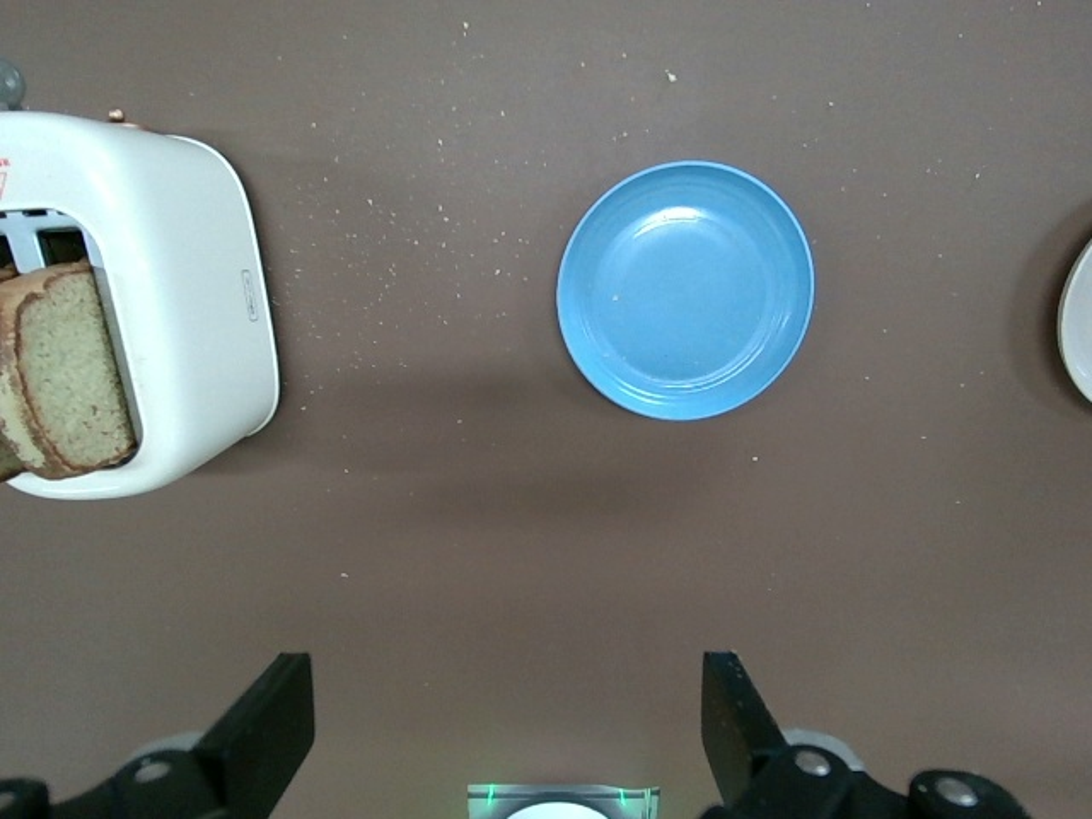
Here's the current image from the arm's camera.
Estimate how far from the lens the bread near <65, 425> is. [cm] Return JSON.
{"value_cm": 33.7}
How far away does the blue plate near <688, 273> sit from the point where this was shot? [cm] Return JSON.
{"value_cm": 52.0}
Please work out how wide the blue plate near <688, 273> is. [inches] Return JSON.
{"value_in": 7.7}
